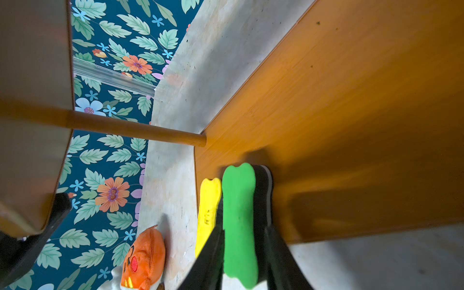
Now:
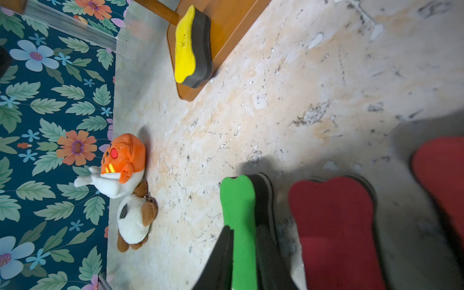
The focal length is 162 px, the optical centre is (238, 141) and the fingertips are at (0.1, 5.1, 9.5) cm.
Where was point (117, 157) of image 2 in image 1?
[136, 271]
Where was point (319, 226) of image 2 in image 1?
out of view
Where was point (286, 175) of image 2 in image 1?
out of view
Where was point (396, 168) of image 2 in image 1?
out of view
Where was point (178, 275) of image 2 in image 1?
out of view
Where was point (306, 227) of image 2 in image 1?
out of view
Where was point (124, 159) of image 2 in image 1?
[143, 275]
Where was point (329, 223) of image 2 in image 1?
out of view
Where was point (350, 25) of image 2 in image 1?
out of view
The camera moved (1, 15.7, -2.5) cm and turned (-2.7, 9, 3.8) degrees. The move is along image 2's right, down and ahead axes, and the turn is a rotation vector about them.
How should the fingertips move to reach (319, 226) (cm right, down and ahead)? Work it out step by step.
In image 1: out of view, so can't triangulate
Depth by eye ~ 8.1 cm
Right of the camera ~ 4.0 cm
Down from the camera ~ 4.0 cm
From the fingertips = (right, down, depth) - fingertips = (4.0, 4.0, 8.1) - (0.1, 5.1, 9.5) = (3.9, -1.1, -1.4) cm
If I closed now, would that point be between the fingertips? maybe
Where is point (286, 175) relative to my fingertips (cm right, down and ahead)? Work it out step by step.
In image 1: out of view, so can't triangulate
Depth by eye ~ 11.3 cm
Right of the camera ~ 3.3 cm
Down from the camera ~ 2.2 cm
From the fingertips = (right, down, depth) - fingertips = (3.3, 2.2, 11.3) - (0.1, 5.1, 9.5) = (3.2, -2.9, 1.8) cm
If I closed now, would that point be between the fingertips? no
